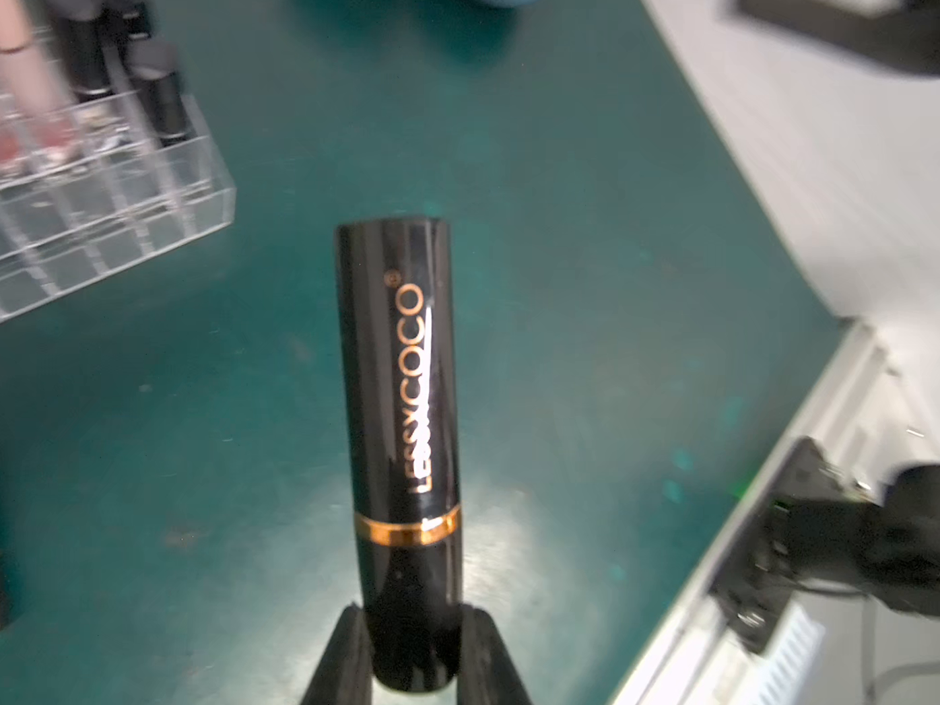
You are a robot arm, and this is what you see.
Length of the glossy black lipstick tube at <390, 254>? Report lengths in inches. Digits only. 3
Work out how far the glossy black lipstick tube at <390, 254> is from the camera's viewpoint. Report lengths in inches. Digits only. 3
